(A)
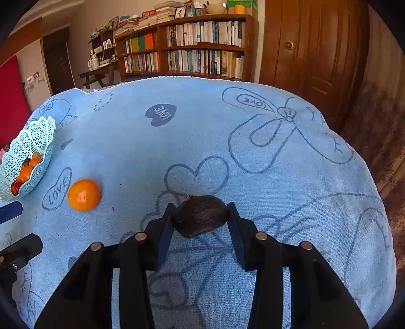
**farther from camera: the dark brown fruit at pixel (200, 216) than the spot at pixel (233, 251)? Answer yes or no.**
no

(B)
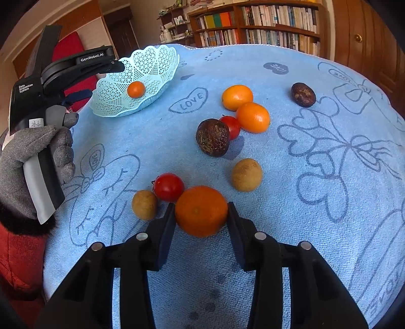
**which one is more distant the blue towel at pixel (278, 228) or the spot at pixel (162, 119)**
the spot at pixel (162, 119)

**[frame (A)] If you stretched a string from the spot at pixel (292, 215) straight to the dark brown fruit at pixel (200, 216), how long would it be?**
113 millimetres

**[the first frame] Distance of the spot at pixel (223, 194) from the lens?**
166 millimetres

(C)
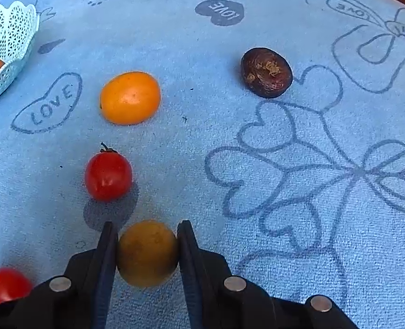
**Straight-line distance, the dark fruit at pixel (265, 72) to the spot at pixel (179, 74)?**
76 millimetres

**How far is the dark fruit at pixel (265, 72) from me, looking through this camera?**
209 millimetres

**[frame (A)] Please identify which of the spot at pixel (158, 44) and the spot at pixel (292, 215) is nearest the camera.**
the spot at pixel (292, 215)

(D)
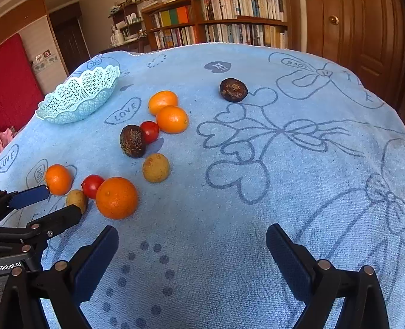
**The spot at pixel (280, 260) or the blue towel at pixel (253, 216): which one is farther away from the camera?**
the blue towel at pixel (253, 216)

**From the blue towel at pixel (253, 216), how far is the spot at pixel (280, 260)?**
58 millimetres

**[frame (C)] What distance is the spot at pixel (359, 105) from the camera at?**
211 millimetres

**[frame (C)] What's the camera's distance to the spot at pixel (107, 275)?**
93 millimetres

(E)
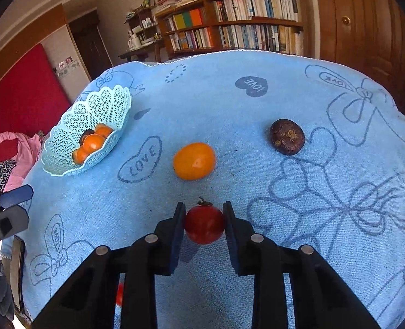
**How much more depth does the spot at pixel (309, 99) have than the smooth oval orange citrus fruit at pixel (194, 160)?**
60 millimetres

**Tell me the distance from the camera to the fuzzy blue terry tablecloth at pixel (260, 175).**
166 millimetres

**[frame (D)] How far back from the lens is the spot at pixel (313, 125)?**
211 millimetres

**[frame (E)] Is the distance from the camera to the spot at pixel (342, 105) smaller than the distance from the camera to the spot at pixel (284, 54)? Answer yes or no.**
yes

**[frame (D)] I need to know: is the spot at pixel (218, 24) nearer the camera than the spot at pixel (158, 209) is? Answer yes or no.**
no

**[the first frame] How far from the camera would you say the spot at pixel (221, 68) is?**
1045 millimetres

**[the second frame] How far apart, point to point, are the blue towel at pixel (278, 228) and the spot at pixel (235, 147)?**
96 millimetres

